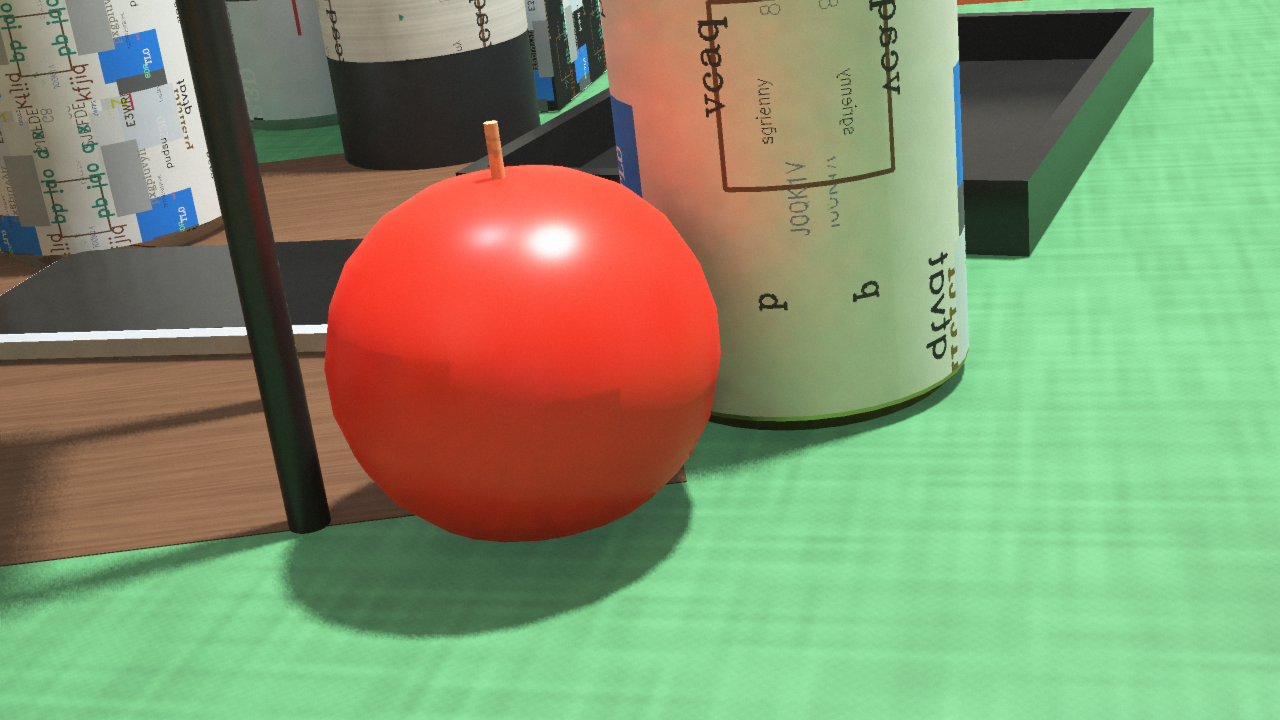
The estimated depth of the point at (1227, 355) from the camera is 35cm.
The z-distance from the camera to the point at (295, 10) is 64cm.
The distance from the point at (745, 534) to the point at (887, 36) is 10cm.
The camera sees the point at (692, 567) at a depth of 29cm.
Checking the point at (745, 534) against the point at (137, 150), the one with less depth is the point at (745, 534).
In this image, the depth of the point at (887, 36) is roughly 30cm.
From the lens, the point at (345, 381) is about 28cm away.
